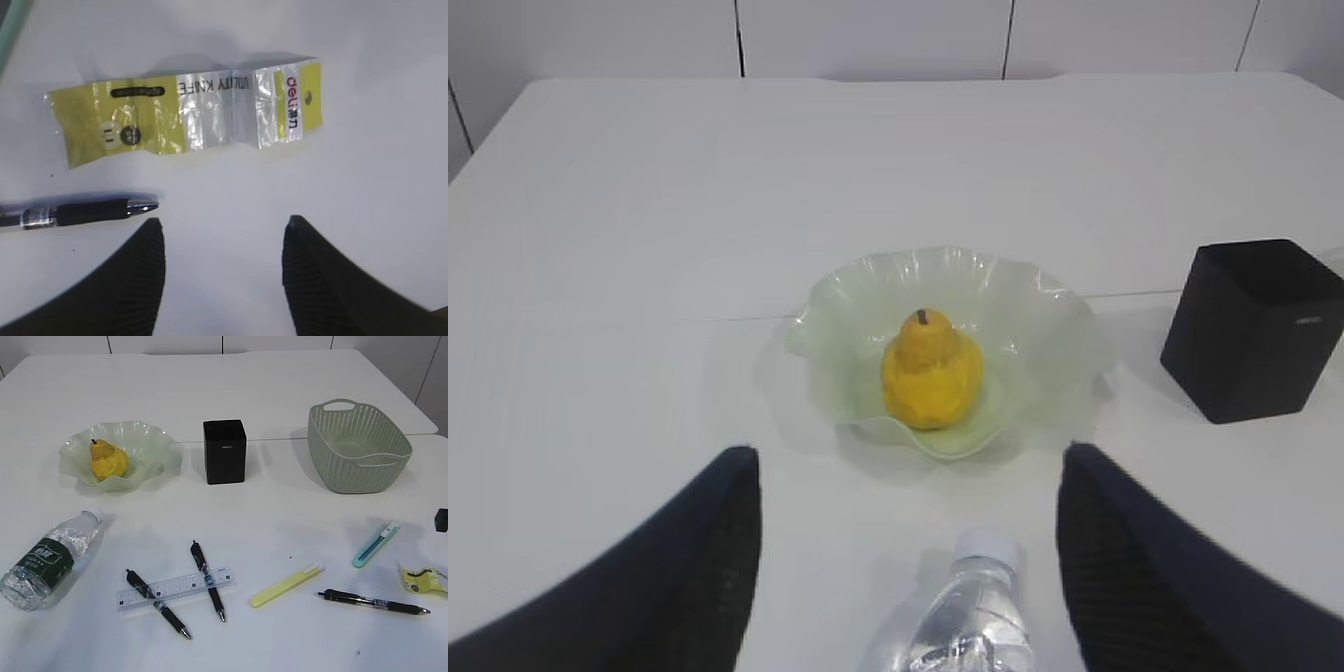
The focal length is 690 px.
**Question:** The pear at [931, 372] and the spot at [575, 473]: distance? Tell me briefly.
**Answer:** Approximately 229 mm.

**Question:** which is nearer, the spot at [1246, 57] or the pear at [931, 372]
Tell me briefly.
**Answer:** The pear at [931, 372] sits closer.

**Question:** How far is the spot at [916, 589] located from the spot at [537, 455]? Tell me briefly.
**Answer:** They're about 255 mm apart.

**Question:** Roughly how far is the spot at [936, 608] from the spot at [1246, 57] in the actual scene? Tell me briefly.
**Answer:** I get 1126 mm.

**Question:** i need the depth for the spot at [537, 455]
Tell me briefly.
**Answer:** About 440 mm from the camera.

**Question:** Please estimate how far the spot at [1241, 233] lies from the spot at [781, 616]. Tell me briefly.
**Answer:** Around 589 mm.

